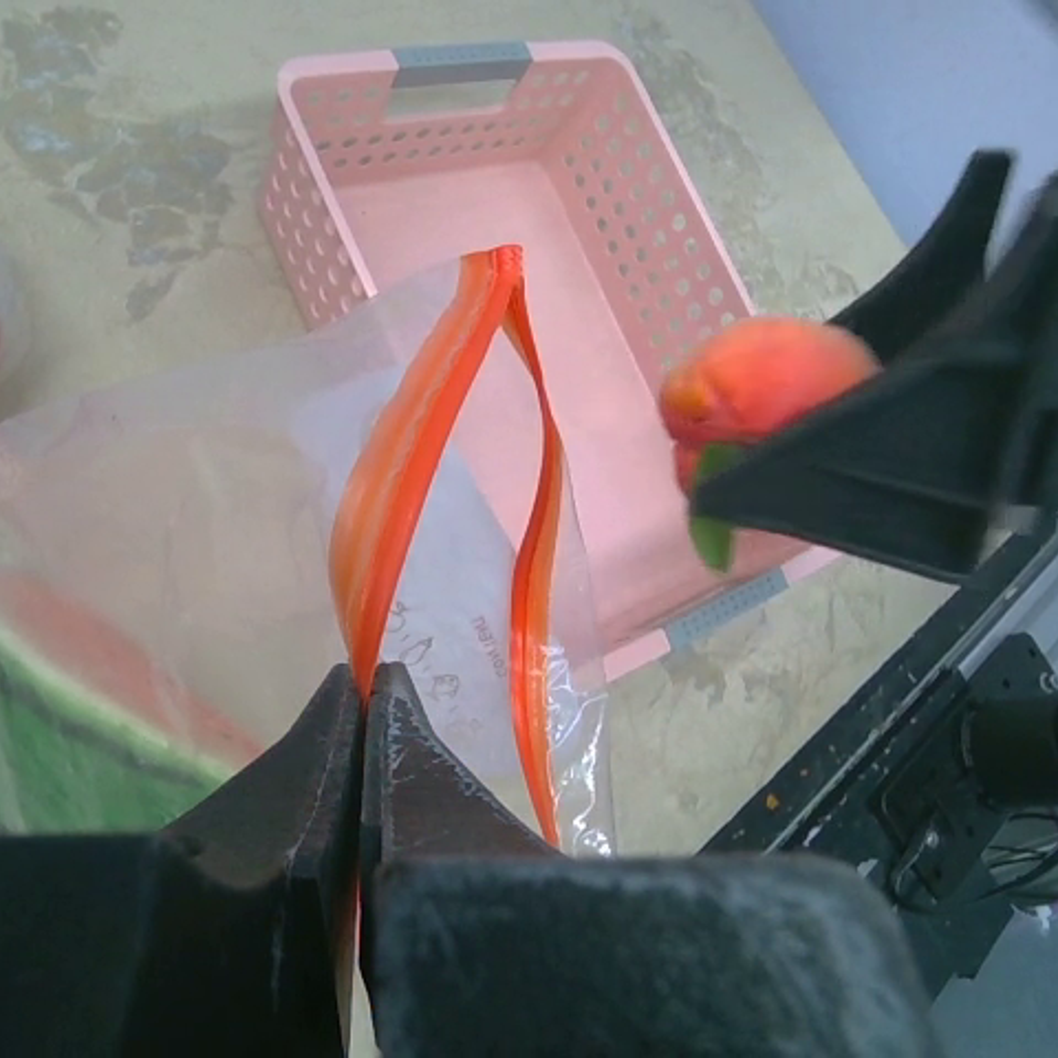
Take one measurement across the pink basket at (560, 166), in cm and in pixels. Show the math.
Physical size ~ 29.4 cm
Edge pixels: (398, 51), (692, 639)
Size in pixels = sqrt((692 - 398)**2 + (639 - 51)**2) = 657 px
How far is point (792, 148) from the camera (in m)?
0.635
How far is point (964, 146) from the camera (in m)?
0.635
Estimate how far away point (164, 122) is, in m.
0.426
